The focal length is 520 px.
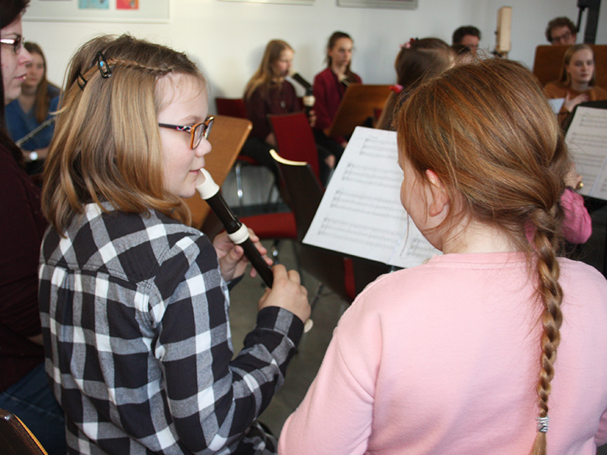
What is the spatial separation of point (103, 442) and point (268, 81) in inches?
140

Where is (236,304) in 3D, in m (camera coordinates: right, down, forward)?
(-0.35, 0.40, 2.72)

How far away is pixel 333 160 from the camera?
396 cm

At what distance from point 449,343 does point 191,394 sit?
0.38 meters

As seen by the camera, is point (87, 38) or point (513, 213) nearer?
point (513, 213)

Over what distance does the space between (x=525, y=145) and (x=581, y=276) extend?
7.1 inches

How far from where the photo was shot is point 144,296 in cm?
73

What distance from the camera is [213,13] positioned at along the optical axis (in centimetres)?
410

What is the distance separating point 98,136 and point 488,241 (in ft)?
1.96

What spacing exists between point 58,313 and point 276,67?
11.7 feet

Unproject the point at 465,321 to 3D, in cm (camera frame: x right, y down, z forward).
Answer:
(18, 11, 58)

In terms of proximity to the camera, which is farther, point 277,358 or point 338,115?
point 338,115

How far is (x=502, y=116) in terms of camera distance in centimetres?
60

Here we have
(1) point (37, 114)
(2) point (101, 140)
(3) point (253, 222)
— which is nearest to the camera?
(2) point (101, 140)

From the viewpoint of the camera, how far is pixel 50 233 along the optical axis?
34.4 inches

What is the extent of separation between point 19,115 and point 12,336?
2.55 metres

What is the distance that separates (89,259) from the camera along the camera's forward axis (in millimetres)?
776

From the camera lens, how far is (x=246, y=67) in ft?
14.2

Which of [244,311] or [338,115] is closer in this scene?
[244,311]

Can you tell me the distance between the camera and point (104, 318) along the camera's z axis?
761 millimetres

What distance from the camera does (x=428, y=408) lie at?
0.60 m

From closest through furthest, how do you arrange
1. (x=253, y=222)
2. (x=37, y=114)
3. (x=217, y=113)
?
(x=253, y=222) < (x=37, y=114) < (x=217, y=113)

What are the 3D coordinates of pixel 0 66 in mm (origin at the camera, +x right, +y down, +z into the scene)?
(-640, -341, 1093)
